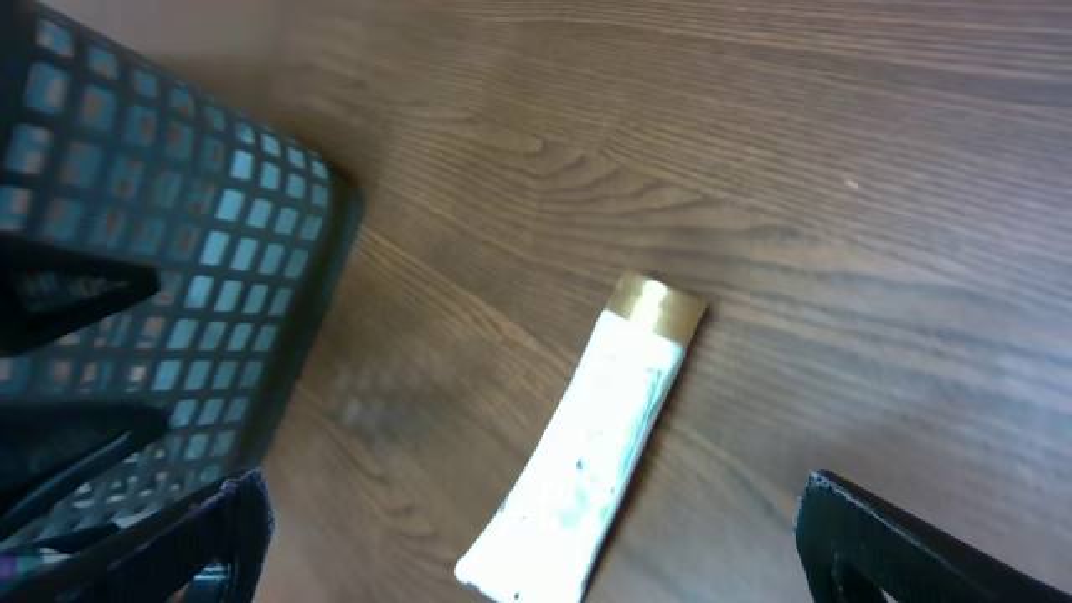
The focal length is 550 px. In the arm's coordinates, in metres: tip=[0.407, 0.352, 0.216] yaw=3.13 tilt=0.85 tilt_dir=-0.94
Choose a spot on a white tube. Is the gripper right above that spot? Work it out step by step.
White tube: pixel (526, 561)
Going straight down, the gripper lands at: (780, 449)
Gap right in the picture ≈ -0.134 m
Gap up in the picture ≈ -0.066 m
Picture right, in the arm's axes = (cos(yaw), sin(yaw)) = (cos(3.13), sin(3.13)) = (-1.000, 0.012)
Picture up, in the arm's axes = (-sin(yaw), cos(yaw)) = (-0.012, -1.000)
Move = gap right × picture right + gap up × picture up = -0.134 × (-1.000, 0.012) + (-0.066) × (-0.012, -1.000) = (0.135, 0.064) m
Target = tip + move = (0.407, 0.352) + (0.135, 0.064) = (0.542, 0.416) m
Distance to move = √(0.135² + 0.064²) = 0.149 m
Lined up (within 0.02 m)? 0.149 ≥ 0.02, so no
